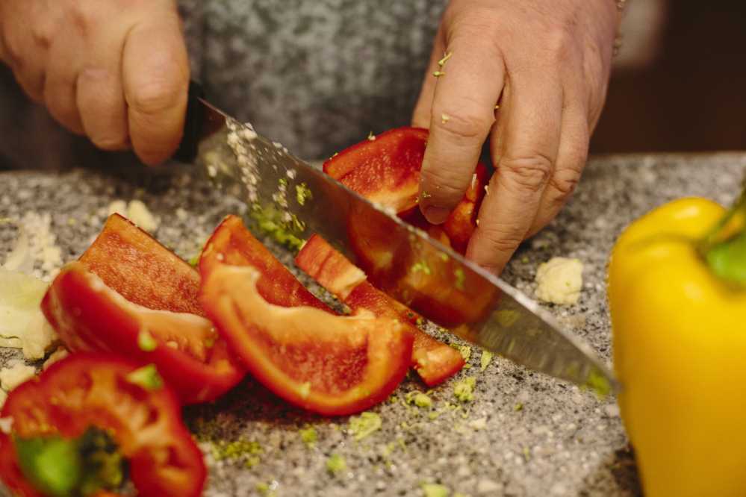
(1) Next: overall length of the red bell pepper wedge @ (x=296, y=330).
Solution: 8.6 centimeters
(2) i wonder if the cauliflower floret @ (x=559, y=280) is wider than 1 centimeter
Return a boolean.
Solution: true
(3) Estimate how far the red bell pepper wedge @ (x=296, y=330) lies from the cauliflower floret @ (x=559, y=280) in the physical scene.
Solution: 12.8 centimeters
